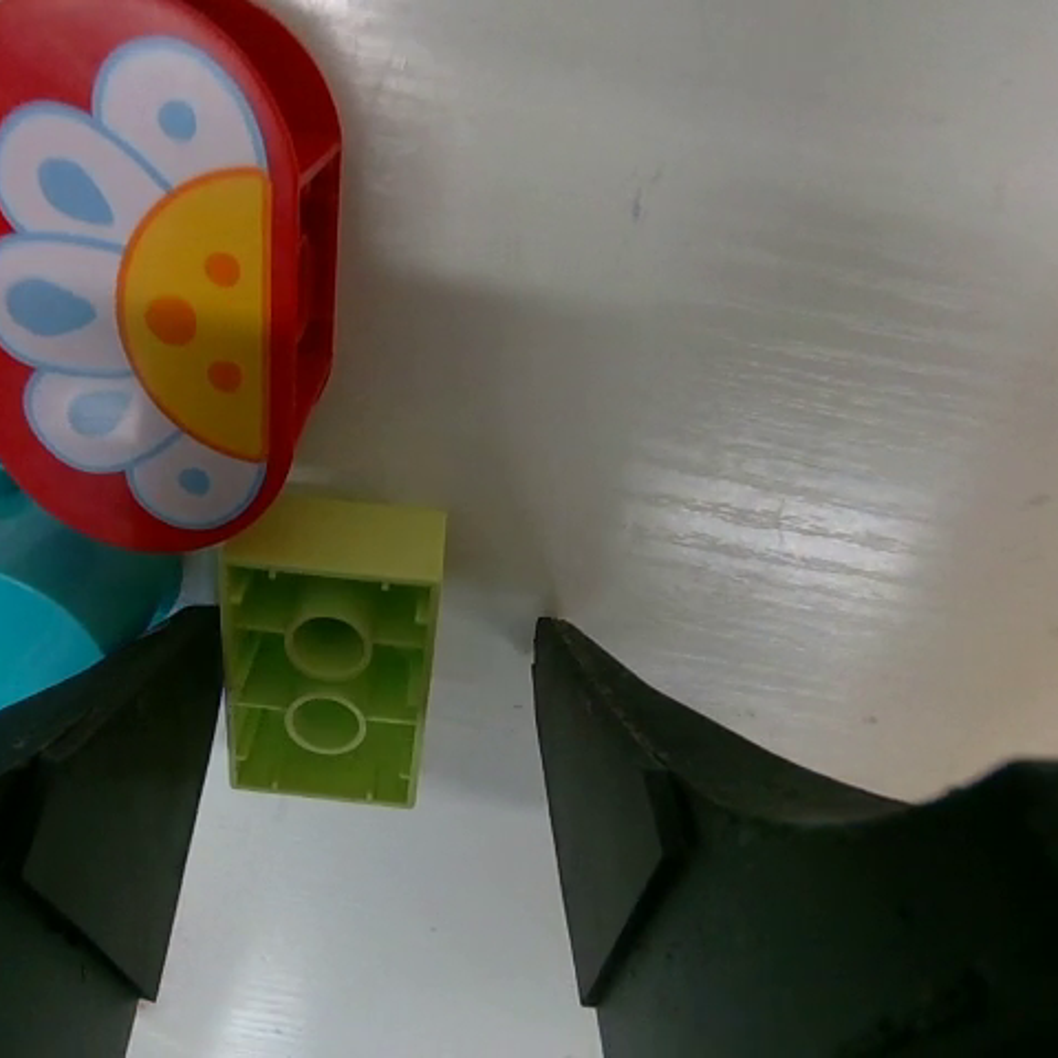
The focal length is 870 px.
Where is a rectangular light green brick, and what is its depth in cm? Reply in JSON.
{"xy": [331, 585], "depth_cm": 12.9}
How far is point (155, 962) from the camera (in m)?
0.114
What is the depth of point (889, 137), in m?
0.108
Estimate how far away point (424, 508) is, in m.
0.141
